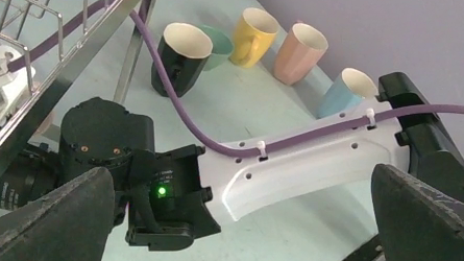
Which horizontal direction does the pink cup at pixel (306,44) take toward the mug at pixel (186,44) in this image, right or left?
left

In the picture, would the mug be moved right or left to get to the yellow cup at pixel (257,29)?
right

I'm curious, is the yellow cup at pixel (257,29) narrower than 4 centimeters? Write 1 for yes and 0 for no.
0

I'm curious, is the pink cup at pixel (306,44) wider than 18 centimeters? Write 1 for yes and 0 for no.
0

